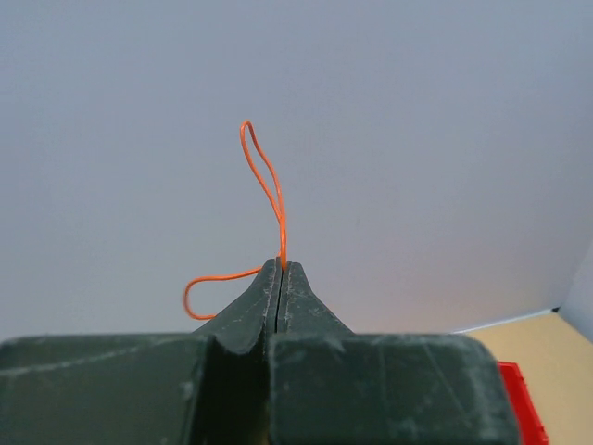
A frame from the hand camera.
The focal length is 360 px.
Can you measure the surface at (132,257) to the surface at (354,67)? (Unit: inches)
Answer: Roughly 16.1in
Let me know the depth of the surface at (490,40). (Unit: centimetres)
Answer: Roughly 49.0cm
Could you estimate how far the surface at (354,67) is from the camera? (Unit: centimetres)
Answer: Roughly 46.5cm
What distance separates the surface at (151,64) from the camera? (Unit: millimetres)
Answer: Roughly 407mm
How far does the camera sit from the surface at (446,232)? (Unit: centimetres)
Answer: Roughly 65.3cm
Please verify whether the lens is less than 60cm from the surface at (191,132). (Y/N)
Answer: Y
